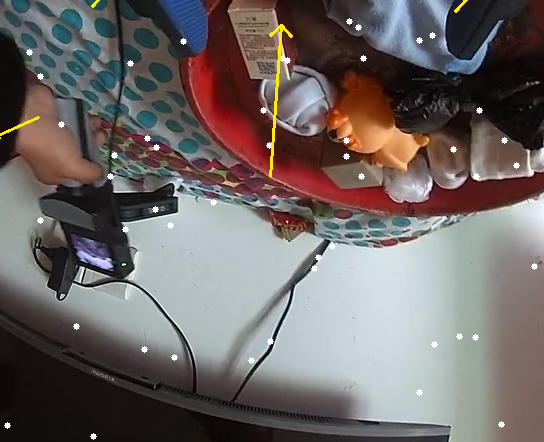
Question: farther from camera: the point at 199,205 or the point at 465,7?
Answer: point at 199,205

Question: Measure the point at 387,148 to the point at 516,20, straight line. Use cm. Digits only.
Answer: 13.2

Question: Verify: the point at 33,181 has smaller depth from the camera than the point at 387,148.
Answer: No.

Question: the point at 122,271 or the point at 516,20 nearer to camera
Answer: point at 516,20

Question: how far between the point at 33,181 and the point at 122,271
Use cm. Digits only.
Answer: 36.8

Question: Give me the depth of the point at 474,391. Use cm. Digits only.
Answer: 53.8

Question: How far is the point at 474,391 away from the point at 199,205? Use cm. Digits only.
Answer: 58.4

